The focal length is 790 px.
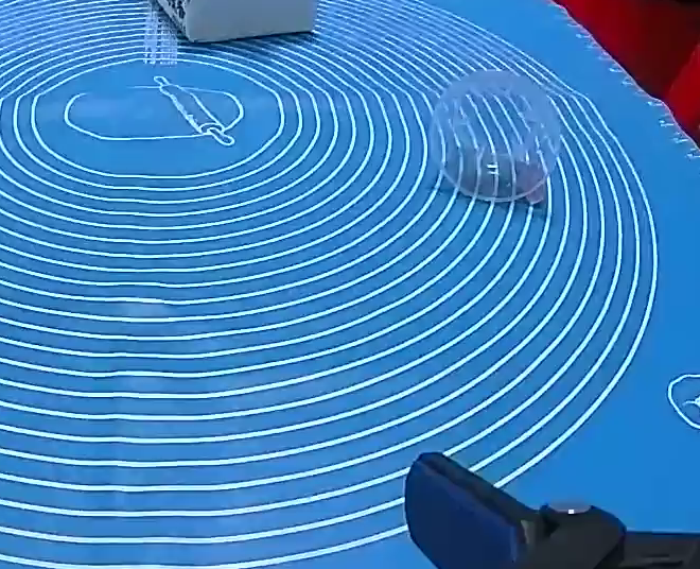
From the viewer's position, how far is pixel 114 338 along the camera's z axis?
28.5 centimetres

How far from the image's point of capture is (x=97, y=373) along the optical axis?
0.890 ft

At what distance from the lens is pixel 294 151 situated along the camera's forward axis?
0.401 meters

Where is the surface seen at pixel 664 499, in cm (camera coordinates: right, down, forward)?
(11.8, 7.6, 26.6)

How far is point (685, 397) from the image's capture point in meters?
0.307

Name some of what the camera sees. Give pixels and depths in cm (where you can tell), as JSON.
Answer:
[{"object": "blue mat", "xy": [161, 341], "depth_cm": 28.9}, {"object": "clear plastic cup", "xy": [497, 144]}]

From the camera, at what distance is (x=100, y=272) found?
31.2cm

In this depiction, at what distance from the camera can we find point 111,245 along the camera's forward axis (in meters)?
0.326

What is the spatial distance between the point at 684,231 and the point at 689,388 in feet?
0.392

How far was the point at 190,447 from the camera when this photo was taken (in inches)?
10.00

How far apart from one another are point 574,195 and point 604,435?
16.2 centimetres

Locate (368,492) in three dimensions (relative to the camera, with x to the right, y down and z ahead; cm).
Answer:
(0.8, 6.7, 25.2)

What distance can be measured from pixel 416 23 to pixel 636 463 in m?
0.385

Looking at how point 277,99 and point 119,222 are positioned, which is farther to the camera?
point 277,99

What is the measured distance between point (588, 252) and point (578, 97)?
17.0 cm

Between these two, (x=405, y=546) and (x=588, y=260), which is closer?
(x=405, y=546)

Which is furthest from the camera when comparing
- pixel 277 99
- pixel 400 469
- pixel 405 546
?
pixel 277 99

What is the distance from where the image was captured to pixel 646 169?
445 millimetres
